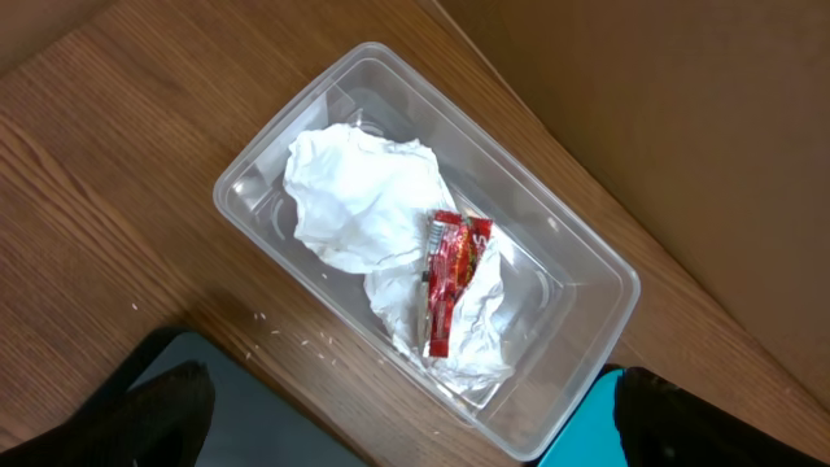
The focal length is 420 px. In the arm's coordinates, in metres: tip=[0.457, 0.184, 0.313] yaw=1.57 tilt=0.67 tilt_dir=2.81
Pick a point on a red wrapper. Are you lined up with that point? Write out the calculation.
Red wrapper: at (446, 280)
Spot straight below the gripper: (331, 324)
Gap right in the picture ≈ 0.100 m
Gap up in the picture ≈ 0.042 m
Picture right, in the arm's axes = (cos(yaw), sin(yaw)) = (cos(1.57), sin(1.57)) = (0.001, 1.000)
Picture up, in the arm's axes = (-sin(yaw), cos(yaw)) = (-1.000, 0.001)
Move = gap right * picture right + gap up * picture up = 0.100 * (0.001, 1.000) + 0.042 * (-1.000, 0.001) = (-0.042, 0.100) m
Goal = tip + move = (0.457, 0.184) + (-0.042, 0.100) = (0.415, 0.284) m
Distance to move = sqrt((-0.042)^2 + 0.100^2) = 0.108 m
Lined up (within 0.02 m)? 0.108 >= 0.02, so no
